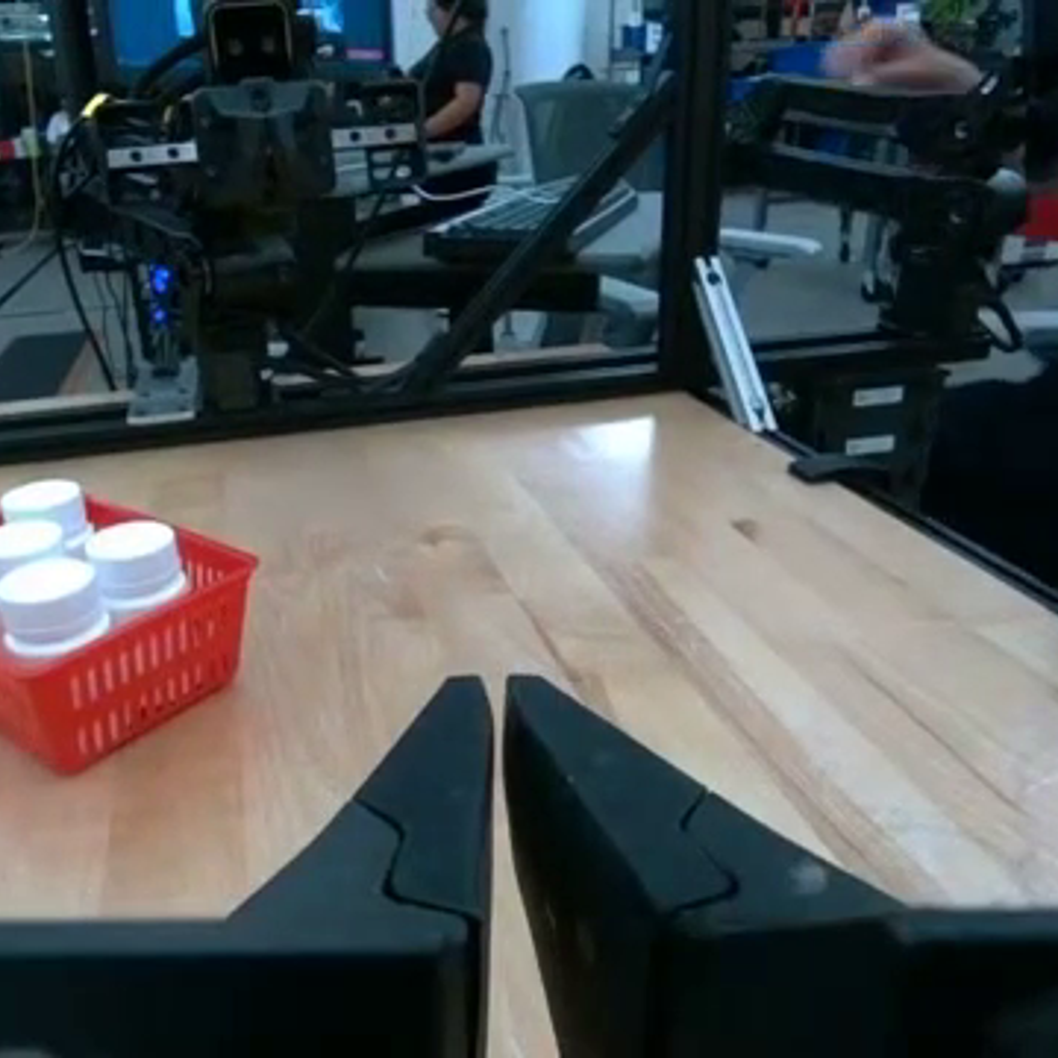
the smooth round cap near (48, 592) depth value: 14.0in
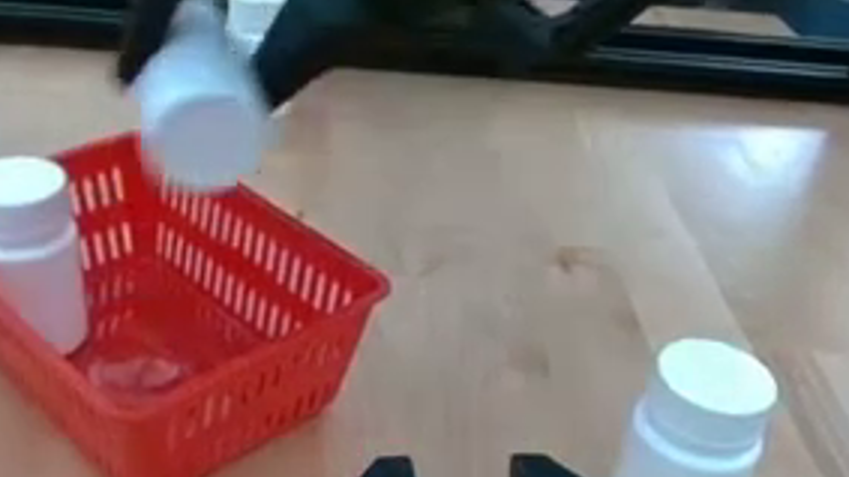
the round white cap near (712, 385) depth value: 11.3in
